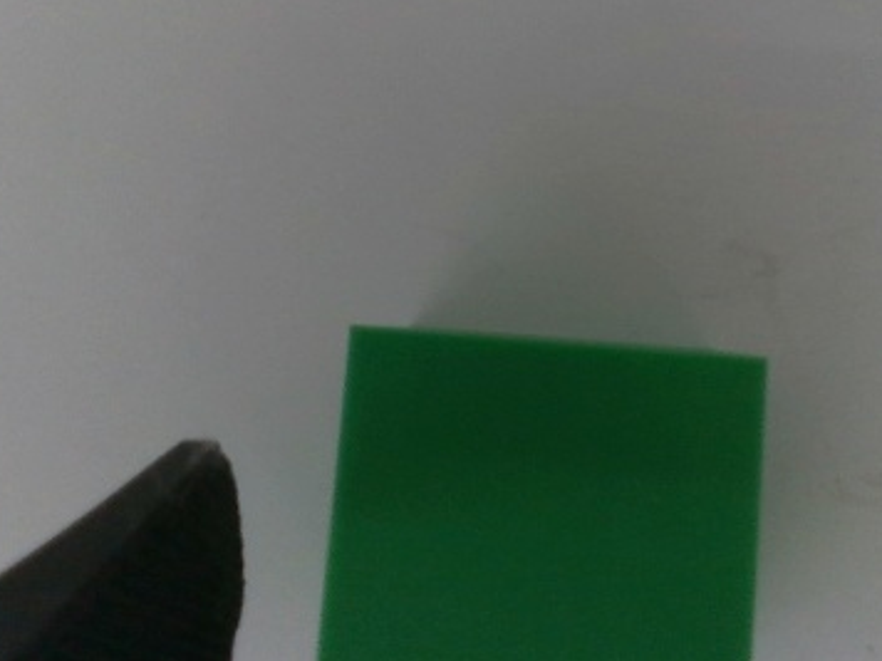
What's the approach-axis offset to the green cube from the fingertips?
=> roughly 2.1 centimeters
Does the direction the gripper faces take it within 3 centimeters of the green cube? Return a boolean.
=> true
